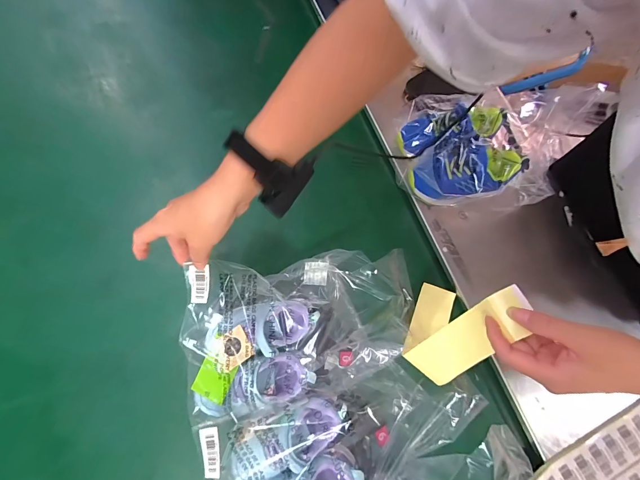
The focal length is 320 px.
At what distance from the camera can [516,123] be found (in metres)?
0.497

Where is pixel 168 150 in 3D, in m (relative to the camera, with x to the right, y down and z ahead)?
(-0.269, -0.159, 0.559)

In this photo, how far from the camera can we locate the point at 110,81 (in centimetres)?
56.4

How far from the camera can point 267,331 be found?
40.5 centimetres

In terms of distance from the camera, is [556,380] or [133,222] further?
[133,222]

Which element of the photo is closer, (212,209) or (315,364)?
(212,209)

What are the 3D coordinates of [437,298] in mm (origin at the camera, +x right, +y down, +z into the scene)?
(180, 90, 485)

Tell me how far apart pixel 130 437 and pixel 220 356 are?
193mm

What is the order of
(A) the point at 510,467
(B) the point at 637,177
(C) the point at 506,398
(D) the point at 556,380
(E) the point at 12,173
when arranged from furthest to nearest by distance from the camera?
(E) the point at 12,173 > (C) the point at 506,398 > (A) the point at 510,467 > (D) the point at 556,380 > (B) the point at 637,177

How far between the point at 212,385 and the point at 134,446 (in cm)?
16.0

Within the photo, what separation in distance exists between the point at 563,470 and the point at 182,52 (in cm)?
90.4

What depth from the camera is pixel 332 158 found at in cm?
50.8

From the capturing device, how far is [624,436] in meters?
0.426

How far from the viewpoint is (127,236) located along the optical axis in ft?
1.675

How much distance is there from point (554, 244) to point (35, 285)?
806 mm

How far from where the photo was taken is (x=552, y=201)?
0.519 m

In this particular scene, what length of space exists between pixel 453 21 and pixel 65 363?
61.3cm

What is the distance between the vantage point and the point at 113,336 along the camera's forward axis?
483 mm

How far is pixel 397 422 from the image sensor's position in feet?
1.417

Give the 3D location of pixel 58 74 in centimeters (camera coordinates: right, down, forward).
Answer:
(-46.8, -29.7, 56.5)

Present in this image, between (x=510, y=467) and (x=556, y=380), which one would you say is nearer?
(x=556, y=380)

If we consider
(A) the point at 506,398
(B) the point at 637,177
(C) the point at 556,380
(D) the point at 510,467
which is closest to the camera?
(B) the point at 637,177

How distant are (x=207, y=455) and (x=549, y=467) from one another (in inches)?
17.13
